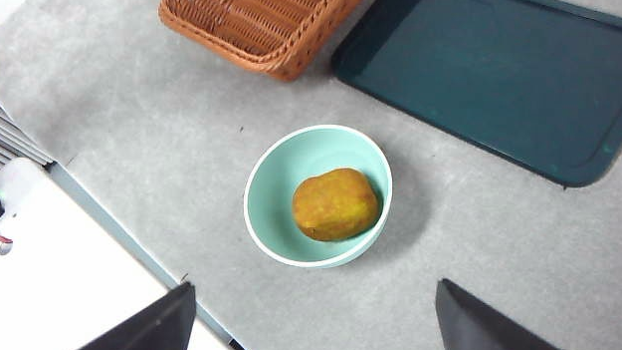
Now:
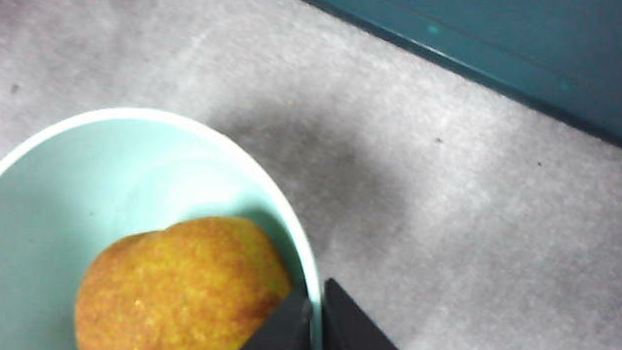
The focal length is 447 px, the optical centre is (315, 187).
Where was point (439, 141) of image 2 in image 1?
[434, 155]
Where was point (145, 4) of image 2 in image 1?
[309, 98]
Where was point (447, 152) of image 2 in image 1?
[437, 160]
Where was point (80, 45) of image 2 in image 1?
[276, 112]
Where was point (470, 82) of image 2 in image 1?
[448, 134]
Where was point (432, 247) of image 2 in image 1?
[428, 196]
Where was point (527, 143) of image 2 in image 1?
[470, 157]
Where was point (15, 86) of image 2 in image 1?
[242, 128]
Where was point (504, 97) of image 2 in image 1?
[461, 140]
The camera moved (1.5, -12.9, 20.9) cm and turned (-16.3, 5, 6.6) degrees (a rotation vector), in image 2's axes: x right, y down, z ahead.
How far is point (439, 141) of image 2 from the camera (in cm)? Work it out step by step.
In image 1: (434, 155)
Lens distortion: small
With the camera's turn undone = (434, 155) rotated by (16.3, -5, -6.6) degrees = (387, 11)
Shift in y = 11 - 141 = -130 px
Pixels from centre = 11 - 187 = -176 px
Depth = (focal length * move down - pixels from centre * move ahead) / shift = (447 * (-12.9) - (-176) * 20.9) / (-130) = (-5766.3 - (-3678.4)) / (-130) = -2087.9 / (-130) = 16.1 cm
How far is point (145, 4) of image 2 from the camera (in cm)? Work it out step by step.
In image 1: (309, 98)
Lens distortion: small
With the camera's turn undone = (309, 98) rotated by (16.3, -5, -6.6) degrees = (248, -43)
Shift in x = 248 - 145 = 103 px
Pixels from centre = 248 - 315 = -67 px
Depth = (focal length * move right - pixels from centre * move ahead) / shift = (447 * 1.5 - (-67) * 20.9) / 103 = (670.5 - (-1400.3)) / 103 = 2070.8 / 103 = 20.1 cm
